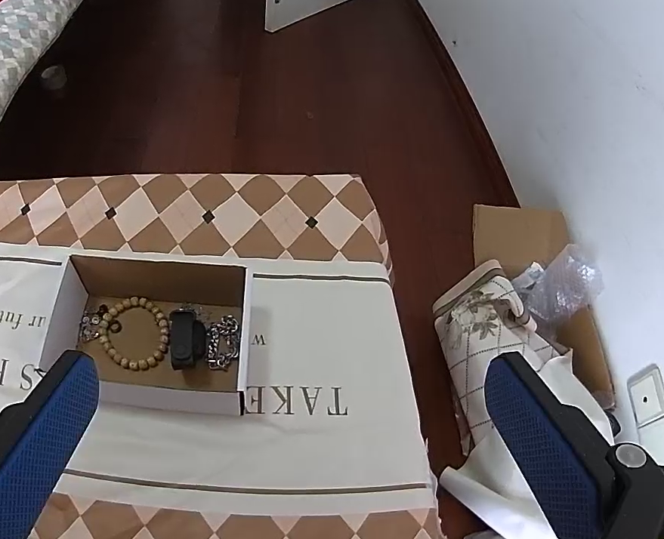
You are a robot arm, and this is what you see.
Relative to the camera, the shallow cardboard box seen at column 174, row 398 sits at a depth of 36.1 centimetres.
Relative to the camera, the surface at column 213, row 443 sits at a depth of 39.0 centimetres.
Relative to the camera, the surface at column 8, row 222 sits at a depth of 47.3 centimetres.
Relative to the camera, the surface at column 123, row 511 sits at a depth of 33.8 centimetres.
